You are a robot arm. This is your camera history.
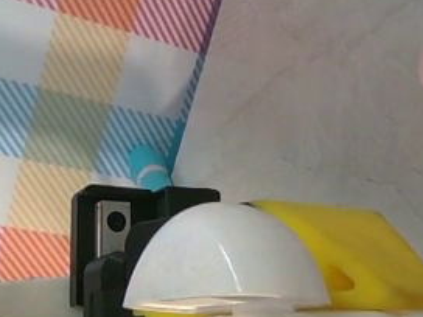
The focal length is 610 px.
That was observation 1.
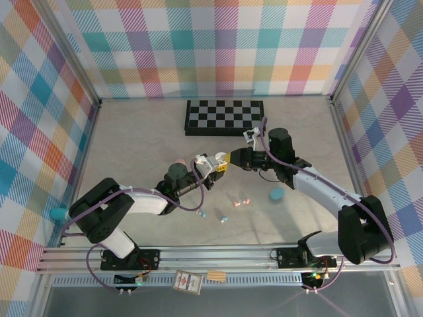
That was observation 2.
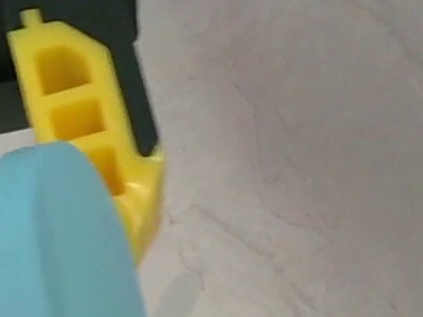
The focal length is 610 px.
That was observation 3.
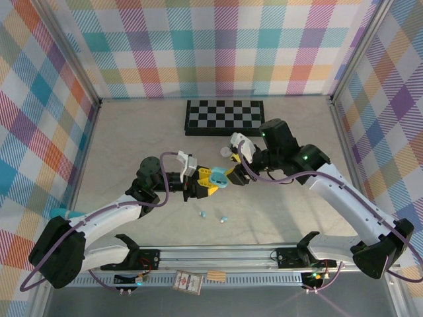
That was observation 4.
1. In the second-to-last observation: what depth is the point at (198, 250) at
0.392 metres
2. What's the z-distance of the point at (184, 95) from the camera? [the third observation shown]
0.452 metres
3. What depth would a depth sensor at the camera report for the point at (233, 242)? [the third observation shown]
0.391 metres
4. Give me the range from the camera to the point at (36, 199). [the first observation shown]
0.735 metres
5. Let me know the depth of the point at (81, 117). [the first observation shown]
0.727 metres
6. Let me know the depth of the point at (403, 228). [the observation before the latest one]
0.378 metres
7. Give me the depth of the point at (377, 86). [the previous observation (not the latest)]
0.431 metres
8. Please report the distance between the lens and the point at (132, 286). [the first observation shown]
0.115 metres
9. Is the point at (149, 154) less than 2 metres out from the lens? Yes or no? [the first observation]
yes
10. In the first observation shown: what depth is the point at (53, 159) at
0.729 metres
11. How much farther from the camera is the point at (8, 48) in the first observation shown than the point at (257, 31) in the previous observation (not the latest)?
0.209 metres
